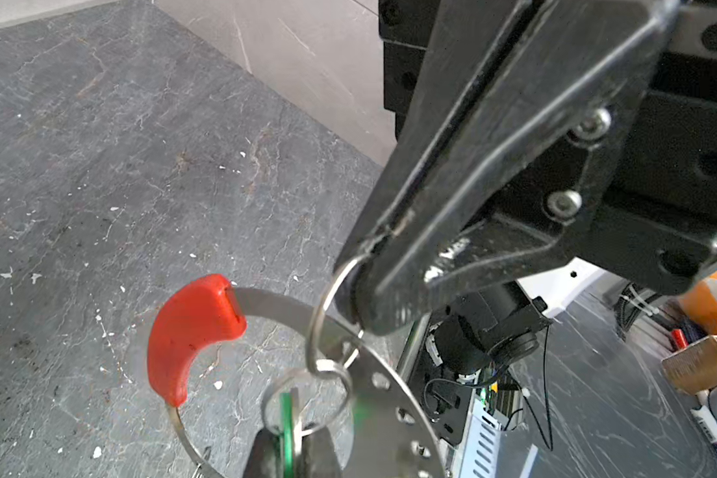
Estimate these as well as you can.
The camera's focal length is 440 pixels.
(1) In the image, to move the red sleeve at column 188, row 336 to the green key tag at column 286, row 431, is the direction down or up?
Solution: down
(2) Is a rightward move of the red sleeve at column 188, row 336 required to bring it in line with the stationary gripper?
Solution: yes
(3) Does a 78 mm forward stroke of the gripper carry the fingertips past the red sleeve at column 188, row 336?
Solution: yes
